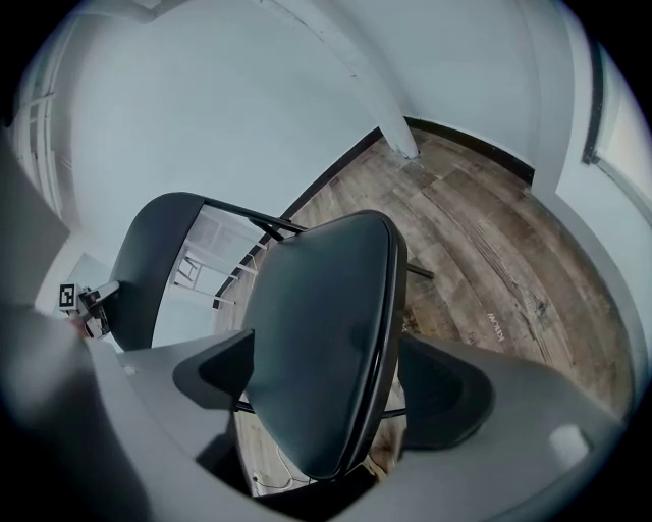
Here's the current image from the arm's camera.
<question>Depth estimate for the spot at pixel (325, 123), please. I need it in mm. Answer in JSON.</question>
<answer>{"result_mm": 891}</answer>
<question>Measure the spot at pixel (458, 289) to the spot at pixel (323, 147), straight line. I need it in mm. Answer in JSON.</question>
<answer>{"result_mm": 1217}</answer>
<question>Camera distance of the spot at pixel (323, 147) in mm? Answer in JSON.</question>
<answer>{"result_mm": 1024}</answer>
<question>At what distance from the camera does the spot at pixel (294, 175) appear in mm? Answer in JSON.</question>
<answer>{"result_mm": 1173}</answer>
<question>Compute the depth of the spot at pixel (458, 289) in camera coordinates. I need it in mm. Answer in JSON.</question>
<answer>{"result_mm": 394}</answer>
